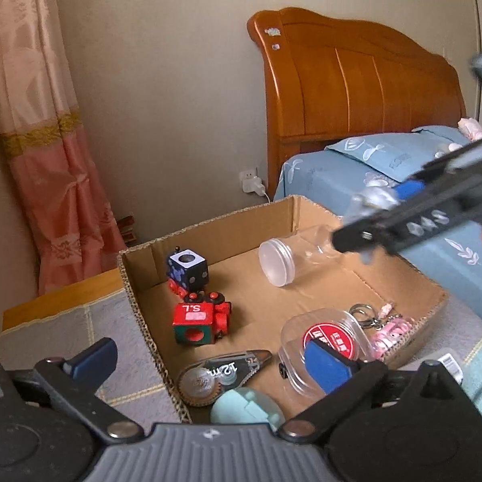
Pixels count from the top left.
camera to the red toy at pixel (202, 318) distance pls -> The camera is 10.4 in from the red toy at pixel (202, 318).
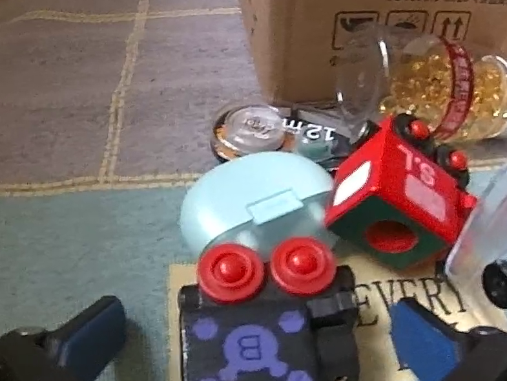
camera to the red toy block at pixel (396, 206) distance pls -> The camera is 5.5 in from the red toy block at pixel (396, 206).
